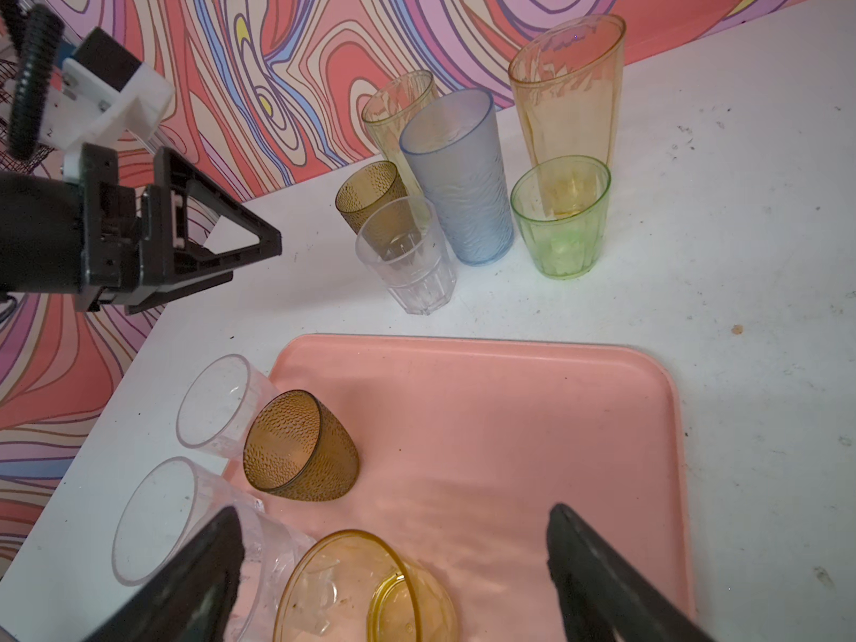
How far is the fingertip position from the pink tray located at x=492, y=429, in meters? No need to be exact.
Approximately 0.21 meters.
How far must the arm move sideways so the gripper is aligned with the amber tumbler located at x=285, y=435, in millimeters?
Left: 83 millimeters.
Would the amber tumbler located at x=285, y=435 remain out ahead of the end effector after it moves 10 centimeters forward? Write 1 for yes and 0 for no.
1
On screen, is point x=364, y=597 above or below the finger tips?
Below.
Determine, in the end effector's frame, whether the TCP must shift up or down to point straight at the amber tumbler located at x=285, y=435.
Down.
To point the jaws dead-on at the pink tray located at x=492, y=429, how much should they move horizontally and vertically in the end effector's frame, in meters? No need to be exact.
Right: 0.09 meters; down: 0.11 meters.
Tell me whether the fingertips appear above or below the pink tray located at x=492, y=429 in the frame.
Below.
